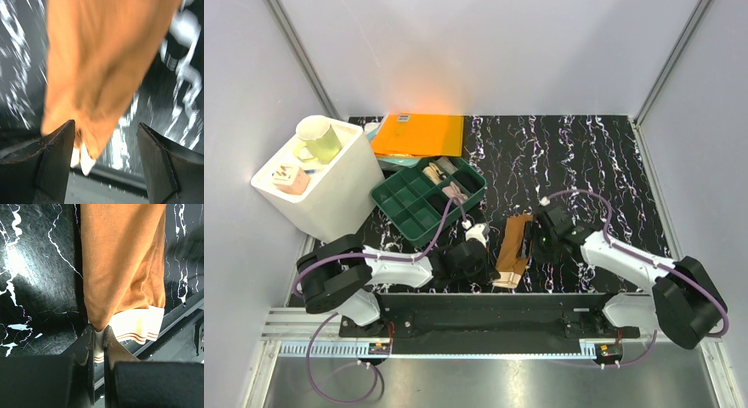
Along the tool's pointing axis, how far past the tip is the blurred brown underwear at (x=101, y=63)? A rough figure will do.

41 millimeters forward.

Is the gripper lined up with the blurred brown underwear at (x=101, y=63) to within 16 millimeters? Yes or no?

No.

